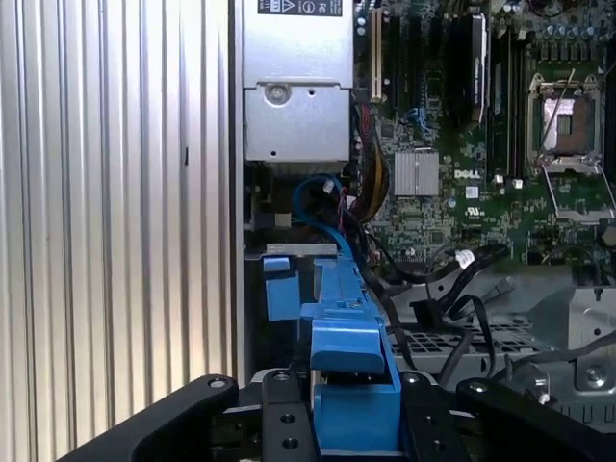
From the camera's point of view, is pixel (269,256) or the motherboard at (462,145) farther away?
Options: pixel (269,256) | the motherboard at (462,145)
the motherboard at (462,145)
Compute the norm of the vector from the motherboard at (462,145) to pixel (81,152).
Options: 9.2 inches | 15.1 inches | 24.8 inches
15.1 inches
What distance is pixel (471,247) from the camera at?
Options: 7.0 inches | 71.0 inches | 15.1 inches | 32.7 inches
15.1 inches
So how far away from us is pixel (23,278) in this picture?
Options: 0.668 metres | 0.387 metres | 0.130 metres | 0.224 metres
0.387 metres
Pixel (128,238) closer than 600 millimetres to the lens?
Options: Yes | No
Yes
